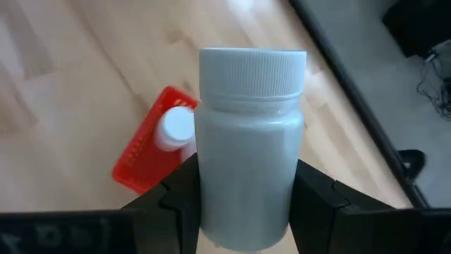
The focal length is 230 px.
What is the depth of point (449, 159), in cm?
208.5
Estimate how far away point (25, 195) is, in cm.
22.7
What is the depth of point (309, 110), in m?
0.402
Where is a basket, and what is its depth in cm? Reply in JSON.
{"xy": [144, 159], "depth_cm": 24.1}
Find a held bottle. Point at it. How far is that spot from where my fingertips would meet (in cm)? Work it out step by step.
Where the fingertips would meet: at (246, 164), depth ≈ 10.9 cm
Held bottle: at (251, 147), depth ≈ 6.7 cm
Forward = object depth − fingertip depth = 6.7 − 10.9 = -4.2 cm
Right of the fingertips ≈ -0.3 cm
Down from the fingertips ≈ -1.2 cm
Total distance = √(forward² + right² + down²) = √((-4.2)² + (-0.3)² + (-1.2)²) = 4.4 cm
